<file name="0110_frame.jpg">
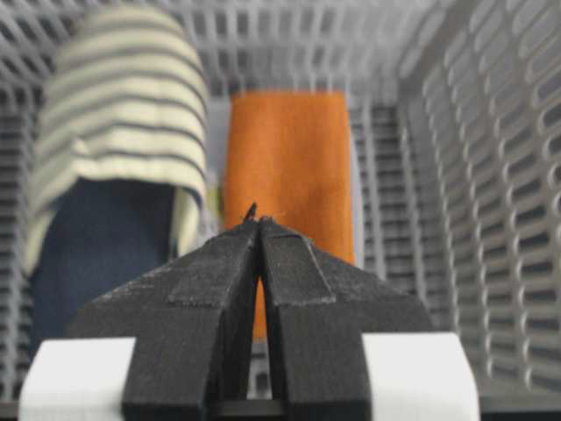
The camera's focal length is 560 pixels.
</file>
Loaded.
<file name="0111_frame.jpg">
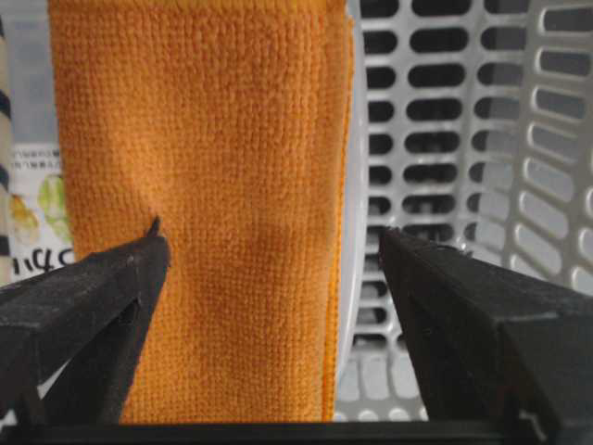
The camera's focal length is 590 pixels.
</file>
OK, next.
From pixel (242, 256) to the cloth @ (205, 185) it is 0.8 inches.
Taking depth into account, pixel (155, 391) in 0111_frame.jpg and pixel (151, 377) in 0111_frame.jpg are 0.2 inches apart.
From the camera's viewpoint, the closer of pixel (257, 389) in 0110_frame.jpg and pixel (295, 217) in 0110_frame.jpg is pixel (295, 217) in 0110_frame.jpg.
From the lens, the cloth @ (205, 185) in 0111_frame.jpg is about 5.9 inches away.
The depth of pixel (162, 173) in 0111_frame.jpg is 5.9 inches.
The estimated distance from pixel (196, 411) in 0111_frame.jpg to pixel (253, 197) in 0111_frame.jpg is 2.7 inches.
